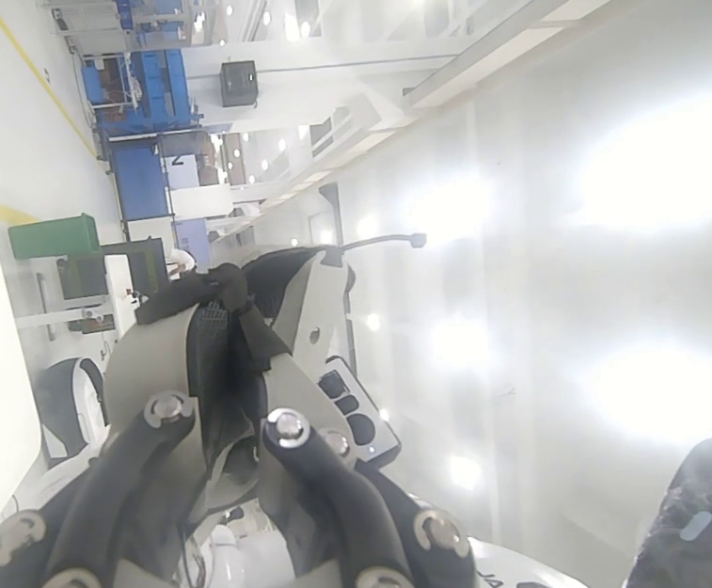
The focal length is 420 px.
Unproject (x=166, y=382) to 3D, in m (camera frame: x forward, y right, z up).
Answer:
(0.098, -0.049, -0.023)

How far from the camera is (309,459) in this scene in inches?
3.23

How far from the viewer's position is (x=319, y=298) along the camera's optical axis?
148mm

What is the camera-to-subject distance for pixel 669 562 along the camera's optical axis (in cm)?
49.8

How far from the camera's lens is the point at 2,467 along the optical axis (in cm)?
48.5

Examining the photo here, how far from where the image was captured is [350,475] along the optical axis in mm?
81

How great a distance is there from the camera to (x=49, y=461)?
209.1cm

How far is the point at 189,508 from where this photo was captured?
0.278ft

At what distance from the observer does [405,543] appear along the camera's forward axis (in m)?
0.076

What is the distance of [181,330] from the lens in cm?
10.3
